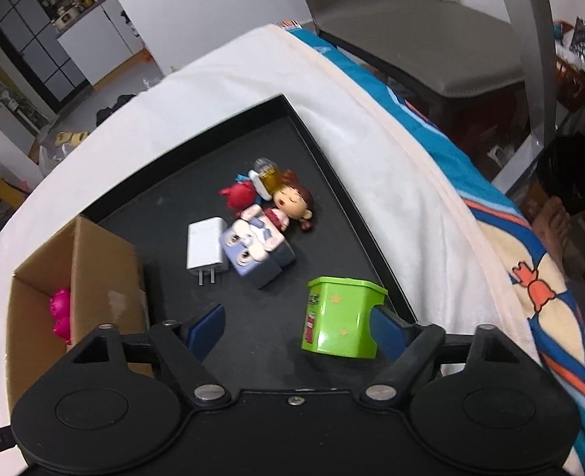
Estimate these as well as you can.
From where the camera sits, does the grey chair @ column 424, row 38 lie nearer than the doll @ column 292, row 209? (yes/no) no
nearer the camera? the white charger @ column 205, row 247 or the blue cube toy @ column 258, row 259 The closer one is the blue cube toy.
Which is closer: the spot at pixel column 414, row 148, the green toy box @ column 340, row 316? The closer one is the green toy box @ column 340, row 316.
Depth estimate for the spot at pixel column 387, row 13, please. 48.9 cm or so.
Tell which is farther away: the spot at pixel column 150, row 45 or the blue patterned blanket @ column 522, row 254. The spot at pixel column 150, row 45, by depth.
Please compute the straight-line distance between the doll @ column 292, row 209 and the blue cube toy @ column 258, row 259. They're about 5.3 cm apart.
